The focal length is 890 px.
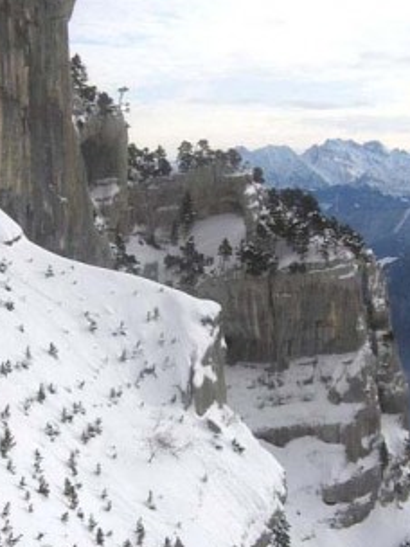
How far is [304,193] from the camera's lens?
255 ft

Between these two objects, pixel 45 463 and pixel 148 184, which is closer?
pixel 45 463

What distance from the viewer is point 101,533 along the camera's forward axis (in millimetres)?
15350

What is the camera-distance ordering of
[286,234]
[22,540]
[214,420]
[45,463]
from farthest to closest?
[286,234] > [214,420] > [45,463] > [22,540]

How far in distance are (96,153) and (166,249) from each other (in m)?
9.39

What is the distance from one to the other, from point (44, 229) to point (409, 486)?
31.2m

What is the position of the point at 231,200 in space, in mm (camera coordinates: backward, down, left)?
(-70012, -5733, -2055)

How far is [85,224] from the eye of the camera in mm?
49193

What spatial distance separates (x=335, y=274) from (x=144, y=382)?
38.4 metres

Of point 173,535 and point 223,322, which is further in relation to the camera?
point 223,322

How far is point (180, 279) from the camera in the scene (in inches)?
2462

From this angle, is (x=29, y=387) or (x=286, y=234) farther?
(x=286, y=234)

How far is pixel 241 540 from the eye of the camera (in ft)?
68.3

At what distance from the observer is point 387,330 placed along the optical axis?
67241 mm

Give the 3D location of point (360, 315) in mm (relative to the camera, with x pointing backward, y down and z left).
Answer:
(-60244, 2864, -10542)

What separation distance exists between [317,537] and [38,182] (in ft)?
82.8

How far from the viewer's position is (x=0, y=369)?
1862cm

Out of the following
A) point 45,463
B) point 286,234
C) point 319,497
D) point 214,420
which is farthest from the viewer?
point 286,234

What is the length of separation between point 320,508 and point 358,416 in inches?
285

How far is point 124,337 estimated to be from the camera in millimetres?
24512

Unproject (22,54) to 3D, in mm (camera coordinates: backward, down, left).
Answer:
(-41334, -10150, 8478)

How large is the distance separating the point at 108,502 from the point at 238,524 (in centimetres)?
527

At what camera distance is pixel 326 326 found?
5987cm
